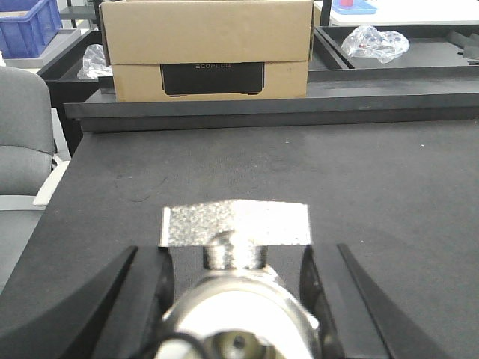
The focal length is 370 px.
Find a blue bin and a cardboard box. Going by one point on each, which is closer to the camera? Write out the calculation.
Blue bin: at (25, 35), depth ~ 143.6 cm
Cardboard box: at (177, 50), depth ~ 86.7 cm
Depths: 86.7 < 143.6
Answer: cardboard box
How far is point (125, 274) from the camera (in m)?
0.099
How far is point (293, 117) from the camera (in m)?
0.964
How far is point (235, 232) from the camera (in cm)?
10.1
